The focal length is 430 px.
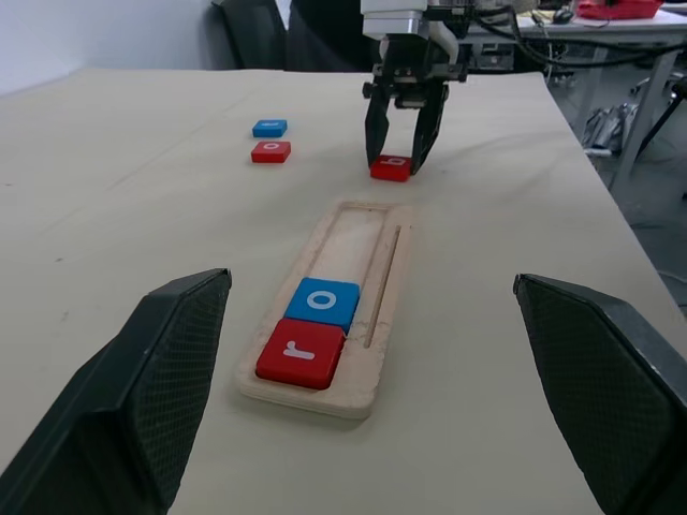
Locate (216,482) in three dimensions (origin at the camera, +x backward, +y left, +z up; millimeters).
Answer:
(-132, 40, -70)

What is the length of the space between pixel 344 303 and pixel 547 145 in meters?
0.299

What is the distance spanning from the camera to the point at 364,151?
0.380 meters

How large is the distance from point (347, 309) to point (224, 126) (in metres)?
0.354

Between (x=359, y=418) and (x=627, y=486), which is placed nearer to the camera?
(x=627, y=486)

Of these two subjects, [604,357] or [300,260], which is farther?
[300,260]

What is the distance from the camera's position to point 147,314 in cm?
7.0

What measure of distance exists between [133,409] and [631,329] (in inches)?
3.01

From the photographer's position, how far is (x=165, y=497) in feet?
0.221

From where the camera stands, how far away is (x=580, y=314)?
0.076 m

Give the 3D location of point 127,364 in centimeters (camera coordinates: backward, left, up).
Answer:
(-6.0, 3.1, -1.5)

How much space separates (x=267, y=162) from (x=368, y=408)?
269 millimetres

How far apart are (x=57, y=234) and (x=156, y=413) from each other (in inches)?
11.13

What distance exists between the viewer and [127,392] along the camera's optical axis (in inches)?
2.24

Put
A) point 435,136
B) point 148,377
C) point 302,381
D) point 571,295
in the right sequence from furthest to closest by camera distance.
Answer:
1. point 435,136
2. point 302,381
3. point 571,295
4. point 148,377

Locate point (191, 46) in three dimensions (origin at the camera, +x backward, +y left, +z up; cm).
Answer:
(-109.8, 39.6, 56.2)

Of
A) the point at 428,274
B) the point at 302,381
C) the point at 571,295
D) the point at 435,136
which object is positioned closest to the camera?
the point at 571,295

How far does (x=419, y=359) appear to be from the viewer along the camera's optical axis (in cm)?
18.6

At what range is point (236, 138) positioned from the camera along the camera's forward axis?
17.20 inches

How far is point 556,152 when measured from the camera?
1.232 feet

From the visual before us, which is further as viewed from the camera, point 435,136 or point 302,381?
point 435,136

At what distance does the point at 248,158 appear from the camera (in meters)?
0.389

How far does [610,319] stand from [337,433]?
114 mm
